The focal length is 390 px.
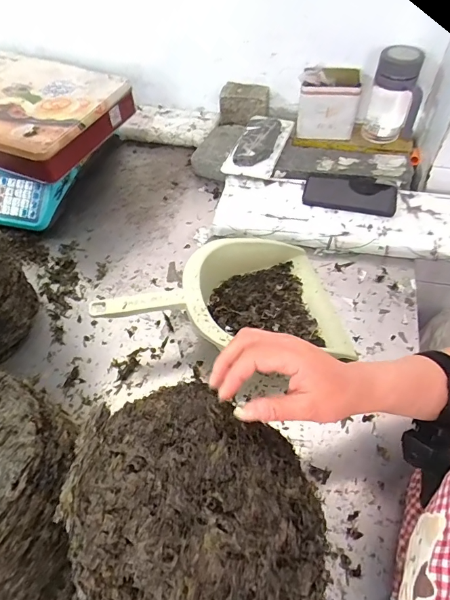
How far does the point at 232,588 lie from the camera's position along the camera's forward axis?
270 mm

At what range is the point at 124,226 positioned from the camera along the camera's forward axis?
76.8cm

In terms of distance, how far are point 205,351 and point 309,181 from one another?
1.408ft

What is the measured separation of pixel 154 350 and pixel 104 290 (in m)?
0.161

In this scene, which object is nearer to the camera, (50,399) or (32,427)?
(32,427)

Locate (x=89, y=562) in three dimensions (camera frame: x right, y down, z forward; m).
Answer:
(-0.087, 0.170, 0.252)

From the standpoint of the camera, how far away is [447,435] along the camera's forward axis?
384 millimetres

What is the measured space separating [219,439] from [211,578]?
97mm

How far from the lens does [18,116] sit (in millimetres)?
719

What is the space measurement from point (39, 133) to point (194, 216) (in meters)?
0.304

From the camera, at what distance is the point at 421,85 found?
2.522 feet

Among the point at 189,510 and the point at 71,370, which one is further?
the point at 71,370

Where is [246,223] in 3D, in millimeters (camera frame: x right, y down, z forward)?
(40, -143, 725)

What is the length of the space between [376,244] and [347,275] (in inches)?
3.01

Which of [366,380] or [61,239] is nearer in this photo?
[366,380]

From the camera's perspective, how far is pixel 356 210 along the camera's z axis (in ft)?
2.392

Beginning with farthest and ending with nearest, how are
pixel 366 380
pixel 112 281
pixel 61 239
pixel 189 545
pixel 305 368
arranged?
pixel 61 239
pixel 112 281
pixel 366 380
pixel 305 368
pixel 189 545

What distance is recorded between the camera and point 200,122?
37.92 inches

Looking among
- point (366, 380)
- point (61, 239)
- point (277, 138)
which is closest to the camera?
point (366, 380)

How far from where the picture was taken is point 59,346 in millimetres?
603

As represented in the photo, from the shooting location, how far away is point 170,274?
686 millimetres

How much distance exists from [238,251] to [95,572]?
18.47 inches

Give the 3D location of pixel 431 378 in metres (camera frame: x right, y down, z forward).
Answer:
(0.197, 0.075, 0.372)
